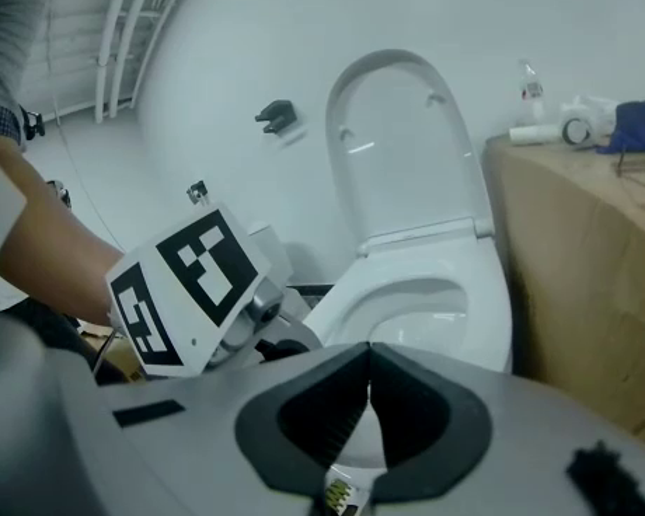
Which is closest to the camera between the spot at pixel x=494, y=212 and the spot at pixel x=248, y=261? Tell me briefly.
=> It's the spot at pixel x=248, y=261.
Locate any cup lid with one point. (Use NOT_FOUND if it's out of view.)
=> NOT_FOUND
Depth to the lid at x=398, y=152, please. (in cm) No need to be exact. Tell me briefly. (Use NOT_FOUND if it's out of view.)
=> About 47 cm from the camera.
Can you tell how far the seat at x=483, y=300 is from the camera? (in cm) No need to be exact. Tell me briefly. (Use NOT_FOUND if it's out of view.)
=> Roughly 29 cm.
